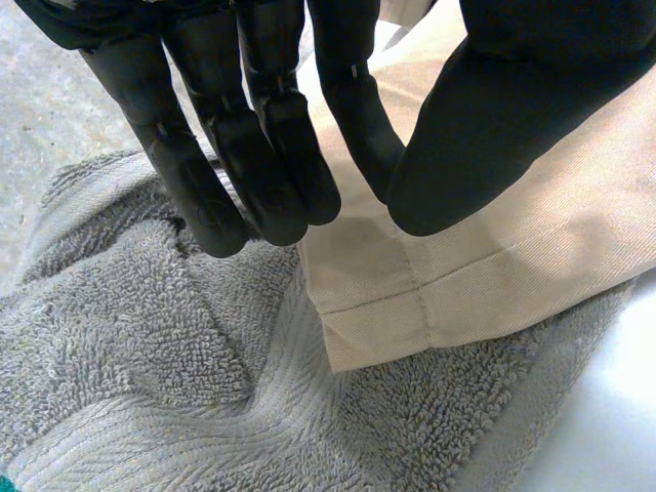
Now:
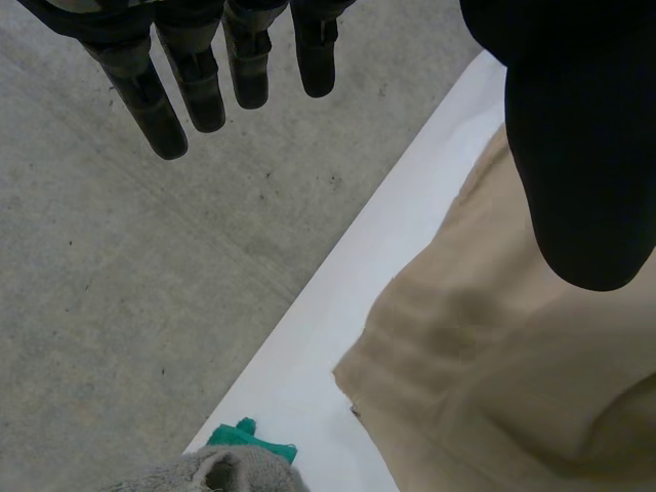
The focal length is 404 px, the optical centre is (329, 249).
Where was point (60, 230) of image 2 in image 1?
out of view
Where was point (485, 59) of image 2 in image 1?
out of view
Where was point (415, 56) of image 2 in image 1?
out of view
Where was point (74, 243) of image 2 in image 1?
out of view
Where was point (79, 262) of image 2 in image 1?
out of view
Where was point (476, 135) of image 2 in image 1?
out of view
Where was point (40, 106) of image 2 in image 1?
out of view
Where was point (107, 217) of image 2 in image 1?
out of view
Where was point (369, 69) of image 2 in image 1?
out of view
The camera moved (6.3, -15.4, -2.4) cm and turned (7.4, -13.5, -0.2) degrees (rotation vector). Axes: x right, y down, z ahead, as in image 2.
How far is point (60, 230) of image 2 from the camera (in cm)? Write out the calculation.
Match in image 1: out of view, so can't triangulate
Estimated depth ≈ 56.4 cm
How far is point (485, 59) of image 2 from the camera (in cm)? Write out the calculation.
Match in image 1: out of view, so can't triangulate
Estimated depth ≈ 76.5 cm
